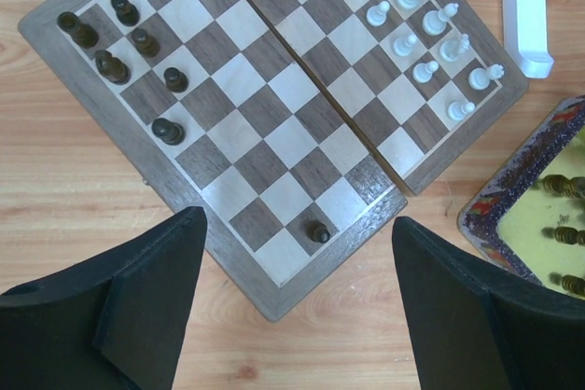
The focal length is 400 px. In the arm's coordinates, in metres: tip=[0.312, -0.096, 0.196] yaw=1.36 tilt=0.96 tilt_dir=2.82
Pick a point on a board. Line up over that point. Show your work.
Board: at (271, 163)
Where the gripper would land: (269, 211)
Offset right in the image ≈ 0.000 m
Offset up in the image ≈ 0.036 m
Image right, in the arm's axes = (cos(yaw), sin(yaw)) = (cos(1.36), sin(1.36)) = (0.209, 0.978)
Image up, in the arm's axes = (-sin(yaw), cos(yaw)) = (-0.978, 0.209)
Move = offset right × image right + offset up × image up = 0.000 × (0.209, 0.978) + 0.036 × (-0.978, 0.209) = (-0.035, 0.008) m
Target = tip + move = (0.312, -0.096) + (-0.035, 0.008) = (0.277, -0.088) m
Distance to move = √((-0.035)² + 0.008²) = 0.036 m
Lined up already (within 0.02 m)? 0.036 ≥ 0.02, so no
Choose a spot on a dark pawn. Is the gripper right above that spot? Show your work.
Dark pawn: at (81, 33)
Where the gripper would land: (269, 211)
Offset right in the image ≈ -0.131 m
Offset up in the image ≈ 0.118 m
Image right, in the arm's axes = (cos(yaw), sin(yaw)) = (cos(1.36), sin(1.36)) = (0.209, 0.978)
Image up, in the arm's axes = (-sin(yaw), cos(yaw)) = (-0.978, 0.209)
Move = offset right × image right + offset up × image up = -0.131 × (0.209, 0.978) + 0.118 × (-0.978, 0.209) = (-0.143, -0.103) m
Target = tip + move = (0.312, -0.096) + (-0.143, -0.103) = (0.169, -0.199) m
Distance to move = √((-0.143)² + (-0.103)²) = 0.176 m
Lined up (within 0.02 m)? 0.176 ≥ 0.02, so no
